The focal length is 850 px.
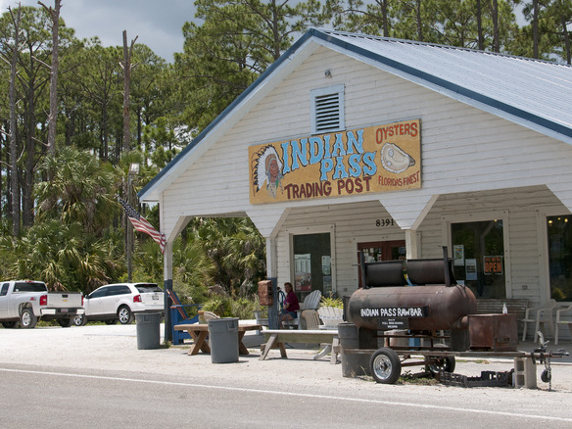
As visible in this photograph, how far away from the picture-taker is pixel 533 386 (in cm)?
1110

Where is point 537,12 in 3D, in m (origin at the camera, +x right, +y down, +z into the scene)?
(10.47, -8.43, 35.37)

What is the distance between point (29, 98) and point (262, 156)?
1524 inches

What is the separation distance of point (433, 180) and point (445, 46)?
6.46 m

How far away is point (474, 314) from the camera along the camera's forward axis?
1169 cm

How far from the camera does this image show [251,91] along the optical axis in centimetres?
1807

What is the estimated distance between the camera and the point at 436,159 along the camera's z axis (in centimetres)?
1536

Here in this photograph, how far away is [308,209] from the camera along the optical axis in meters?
21.9

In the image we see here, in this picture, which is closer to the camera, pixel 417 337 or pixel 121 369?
pixel 417 337

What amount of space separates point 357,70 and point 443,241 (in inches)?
181

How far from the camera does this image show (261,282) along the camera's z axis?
710 inches

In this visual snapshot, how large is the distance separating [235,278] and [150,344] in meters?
13.7

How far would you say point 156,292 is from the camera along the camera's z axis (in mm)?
28479

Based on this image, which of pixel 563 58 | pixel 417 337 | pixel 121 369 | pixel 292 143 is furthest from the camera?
pixel 563 58

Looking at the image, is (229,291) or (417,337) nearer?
(417,337)

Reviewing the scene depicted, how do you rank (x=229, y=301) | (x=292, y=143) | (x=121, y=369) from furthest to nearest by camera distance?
1. (x=229, y=301)
2. (x=292, y=143)
3. (x=121, y=369)

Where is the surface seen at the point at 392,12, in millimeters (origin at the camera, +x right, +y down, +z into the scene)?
(4931, -9385, 39472)

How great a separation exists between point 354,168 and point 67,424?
29.6ft

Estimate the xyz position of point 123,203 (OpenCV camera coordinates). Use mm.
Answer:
(-3998, -278, 21068)

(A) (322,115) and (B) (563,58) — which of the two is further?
(B) (563,58)

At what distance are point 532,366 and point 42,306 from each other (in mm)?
21069

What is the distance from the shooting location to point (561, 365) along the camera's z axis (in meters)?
13.6

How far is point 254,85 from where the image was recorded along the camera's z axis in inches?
712
